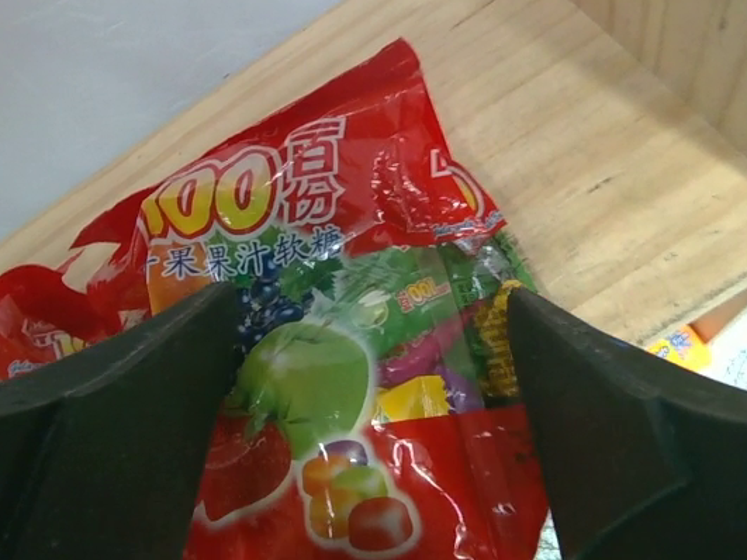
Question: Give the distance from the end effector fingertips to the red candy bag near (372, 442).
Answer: My estimate: 37 mm.

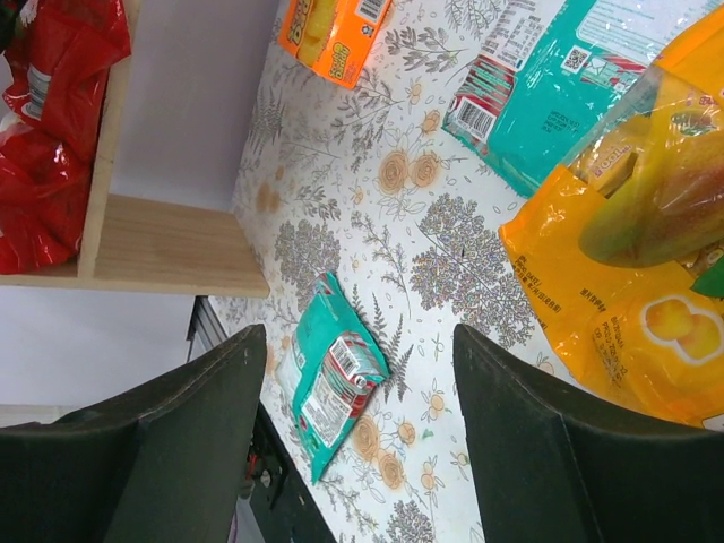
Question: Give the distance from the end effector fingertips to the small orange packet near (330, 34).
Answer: My estimate: 367 mm.

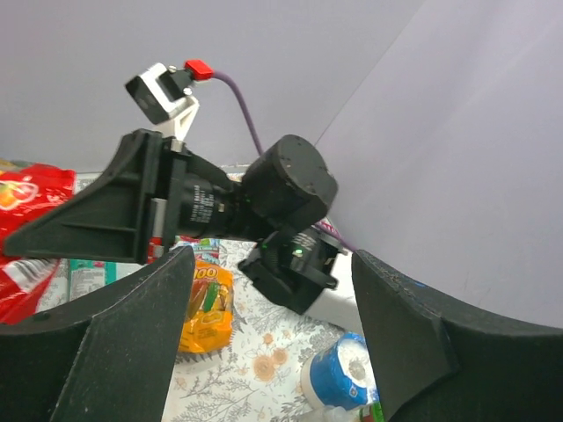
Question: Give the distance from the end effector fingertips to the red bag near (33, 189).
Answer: My estimate: 182 mm.

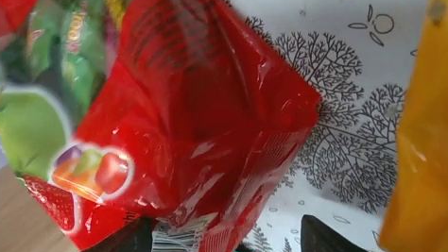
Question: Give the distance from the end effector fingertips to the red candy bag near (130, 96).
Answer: My estimate: 63 mm.

